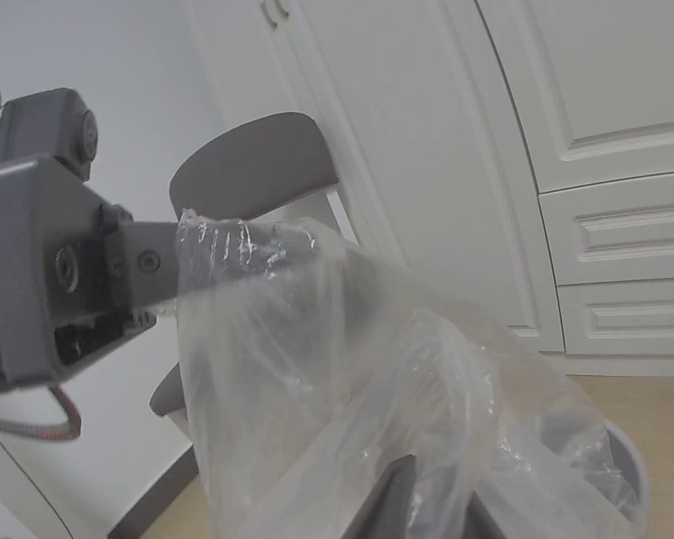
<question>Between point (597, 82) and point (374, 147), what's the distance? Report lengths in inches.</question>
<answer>roughly 17.0 inches</answer>
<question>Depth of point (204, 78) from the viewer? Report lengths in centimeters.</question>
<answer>roughly 108.8 centimeters</answer>
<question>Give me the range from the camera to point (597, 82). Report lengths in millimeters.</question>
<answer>roughly 297 millimeters</answer>
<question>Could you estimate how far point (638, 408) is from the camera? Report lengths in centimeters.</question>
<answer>roughly 36.1 centimeters</answer>
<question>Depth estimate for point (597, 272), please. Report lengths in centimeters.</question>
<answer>roughly 40.5 centimeters</answer>
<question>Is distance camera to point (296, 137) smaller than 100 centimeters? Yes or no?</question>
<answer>yes</answer>
